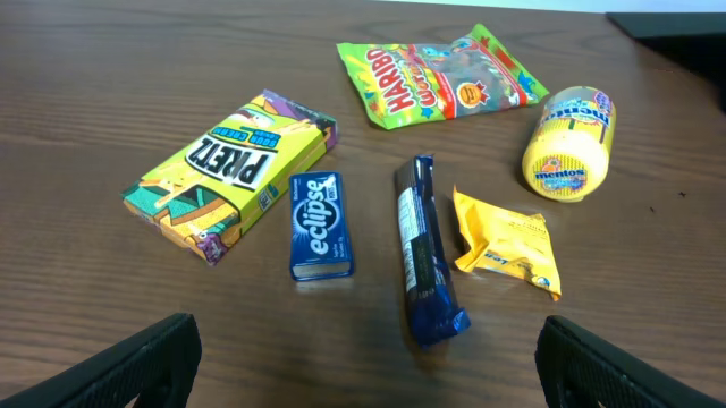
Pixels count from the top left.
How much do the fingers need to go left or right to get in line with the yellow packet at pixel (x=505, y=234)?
3.4 in right or so.

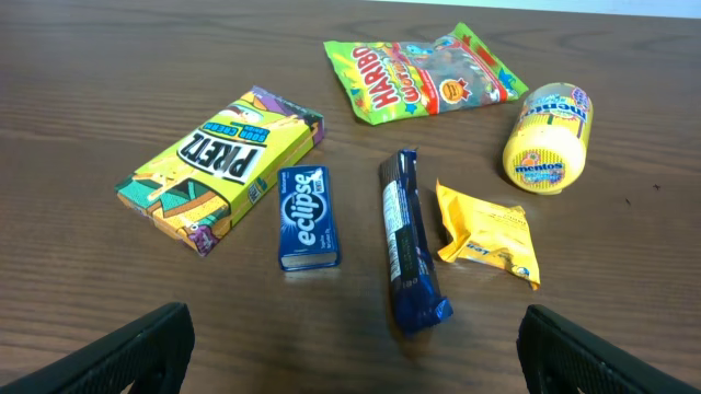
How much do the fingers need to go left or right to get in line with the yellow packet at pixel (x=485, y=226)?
3.3 in right or so.

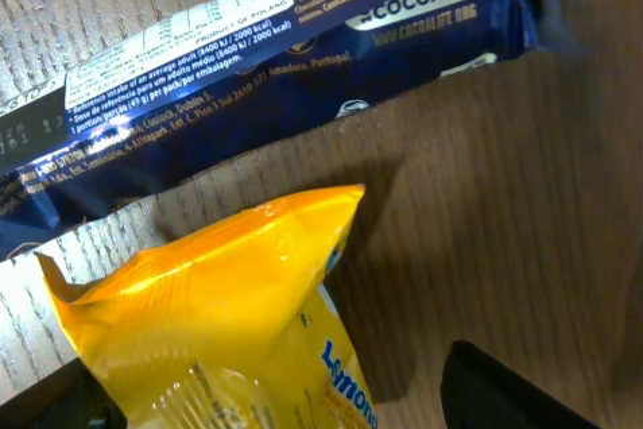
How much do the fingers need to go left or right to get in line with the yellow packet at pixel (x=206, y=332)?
0.5 in left or so.

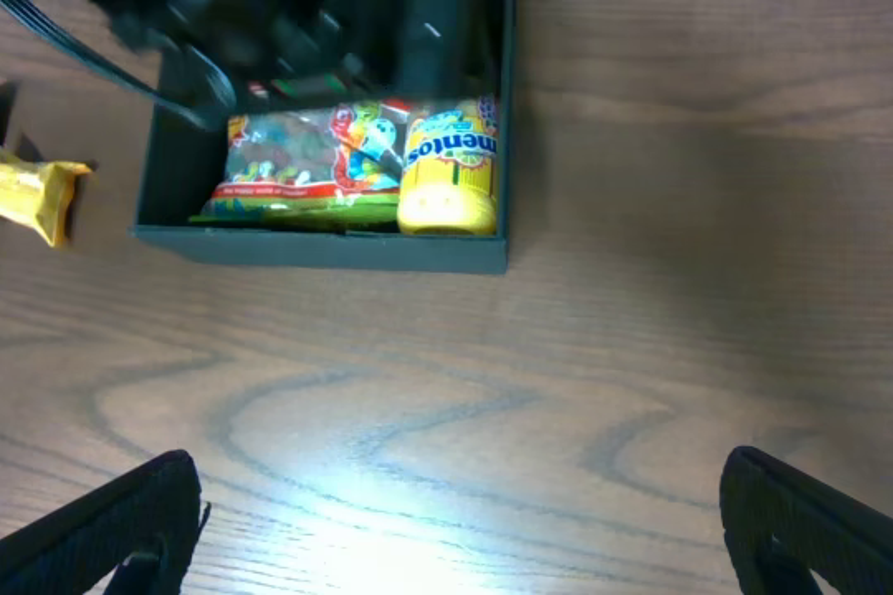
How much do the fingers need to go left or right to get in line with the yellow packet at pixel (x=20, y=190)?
11.1 in left or so.

